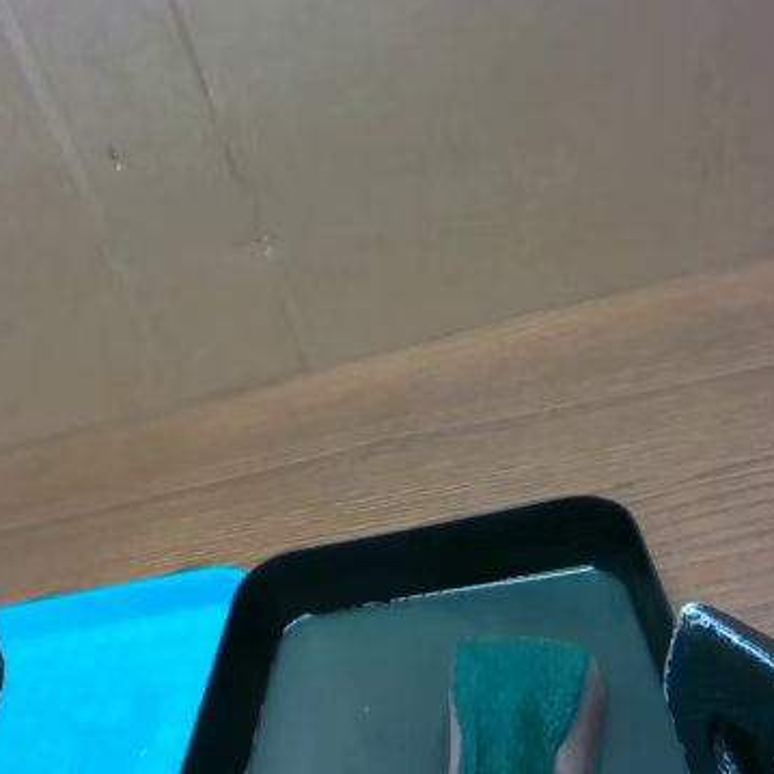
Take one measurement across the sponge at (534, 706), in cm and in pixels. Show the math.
Actual span ≈ 5.6 cm
Endpoints: (451, 706), (602, 706)
Span in the image = 602 − 451 = 151 px
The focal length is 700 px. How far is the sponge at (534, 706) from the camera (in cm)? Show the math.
Depth = focal length × actual span / span in the image = 700 × 5.6 / 151 = 26.0 cm
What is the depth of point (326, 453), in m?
0.513
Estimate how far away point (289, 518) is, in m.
0.458
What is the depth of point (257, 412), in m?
0.618
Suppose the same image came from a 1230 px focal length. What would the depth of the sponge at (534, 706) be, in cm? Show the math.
Depth = focal length × actual span / span in the image = 1230 × 5.6 / 151 = 45.6 cm
